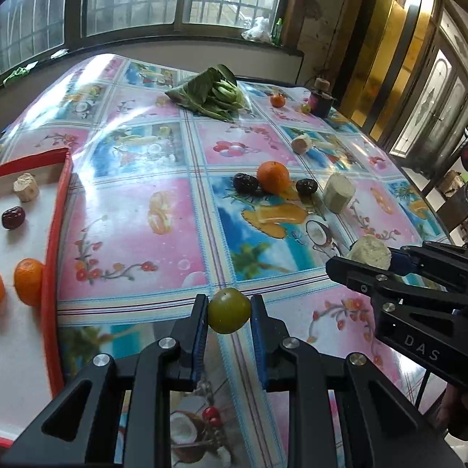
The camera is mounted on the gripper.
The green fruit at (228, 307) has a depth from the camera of 10.8 centimeters.
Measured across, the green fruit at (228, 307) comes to 2.1 centimeters.
